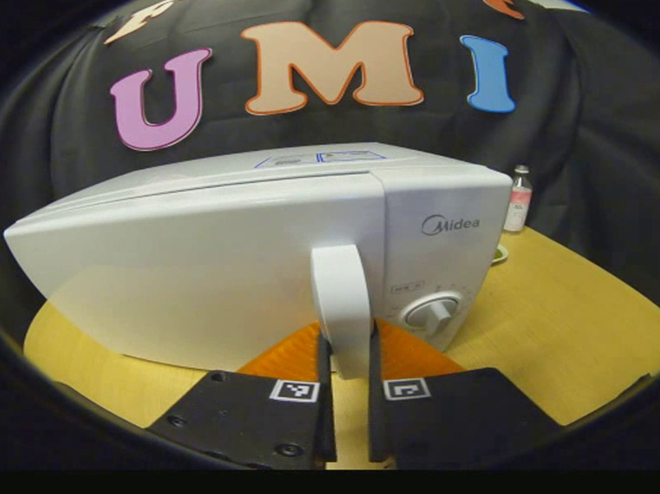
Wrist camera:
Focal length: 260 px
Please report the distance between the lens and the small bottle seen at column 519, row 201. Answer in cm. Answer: about 46.9cm
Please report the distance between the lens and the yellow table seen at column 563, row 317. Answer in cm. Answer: about 24.0cm
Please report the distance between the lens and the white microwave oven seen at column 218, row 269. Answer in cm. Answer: about 12.1cm
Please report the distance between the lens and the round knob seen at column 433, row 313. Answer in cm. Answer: about 14.7cm
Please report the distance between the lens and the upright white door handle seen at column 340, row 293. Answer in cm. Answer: about 10.5cm
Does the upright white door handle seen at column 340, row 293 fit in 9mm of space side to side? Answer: no
